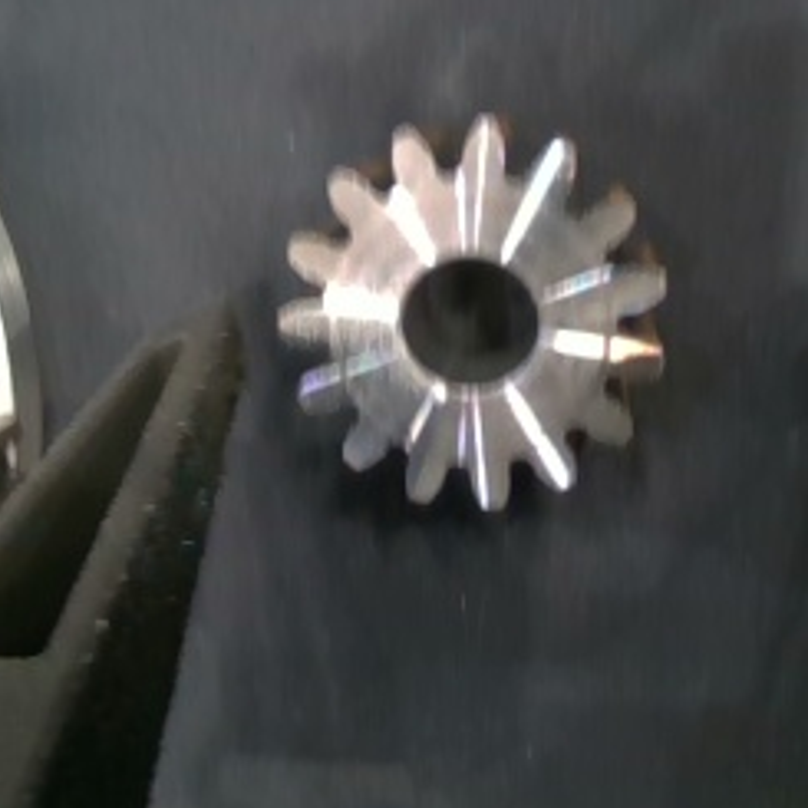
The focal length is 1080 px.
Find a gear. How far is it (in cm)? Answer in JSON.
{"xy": [423, 265], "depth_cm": 11.0}
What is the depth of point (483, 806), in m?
0.158
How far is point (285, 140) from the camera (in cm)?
13.6
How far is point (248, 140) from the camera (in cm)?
13.7
